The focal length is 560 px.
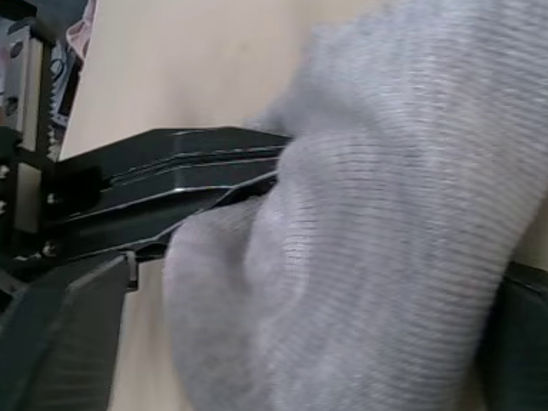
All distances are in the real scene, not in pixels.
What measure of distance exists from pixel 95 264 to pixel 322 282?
3.6cm

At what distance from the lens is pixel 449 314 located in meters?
0.07

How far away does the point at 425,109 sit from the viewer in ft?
0.25

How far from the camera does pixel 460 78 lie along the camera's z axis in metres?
0.08

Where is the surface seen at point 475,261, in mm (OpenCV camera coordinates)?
(27, 8, 74)

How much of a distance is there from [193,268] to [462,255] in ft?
0.17

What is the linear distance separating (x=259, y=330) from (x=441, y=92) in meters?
0.05

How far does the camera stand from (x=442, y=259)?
74mm

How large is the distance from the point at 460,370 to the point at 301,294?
2.8cm

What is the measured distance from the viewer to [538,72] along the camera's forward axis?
0.08m

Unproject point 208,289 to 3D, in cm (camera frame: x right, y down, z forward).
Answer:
(-1.2, 1.6, 10.5)

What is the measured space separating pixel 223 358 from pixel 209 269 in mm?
18

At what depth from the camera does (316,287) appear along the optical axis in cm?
8.9

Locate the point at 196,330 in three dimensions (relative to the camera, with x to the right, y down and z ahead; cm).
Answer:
(-1.4, 2.3, 10.3)

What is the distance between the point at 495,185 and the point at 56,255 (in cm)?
11.8

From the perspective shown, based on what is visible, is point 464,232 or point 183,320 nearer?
point 464,232

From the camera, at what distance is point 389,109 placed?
0.08 m

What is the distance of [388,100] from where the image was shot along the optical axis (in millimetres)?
82

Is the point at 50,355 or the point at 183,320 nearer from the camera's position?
the point at 50,355

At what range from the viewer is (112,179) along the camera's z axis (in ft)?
0.49
